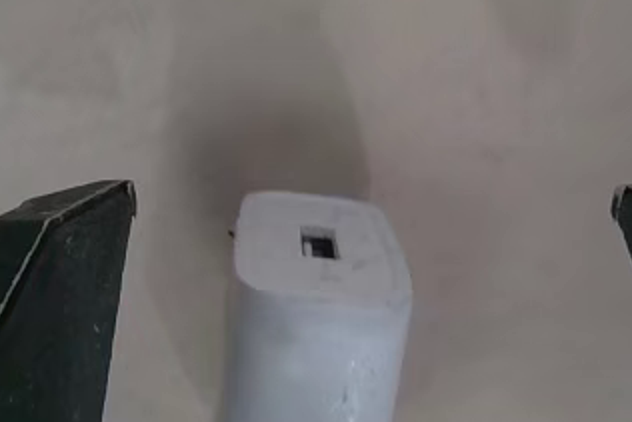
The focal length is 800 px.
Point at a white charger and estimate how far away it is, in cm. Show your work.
Position in the image: (323, 305)
Edge pixels: (225, 376), (395, 398)
Span in the image = sqrt((395 - 225)**2 + (398 - 376)**2) = 171 px
Real span ~ 2.3 cm
Depth = focal length * real span / span in the image = 800 * 2.3 / 171 = 10.8 cm
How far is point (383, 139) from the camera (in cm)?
12.8
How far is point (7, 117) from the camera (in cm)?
12.3
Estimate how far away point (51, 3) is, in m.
0.120
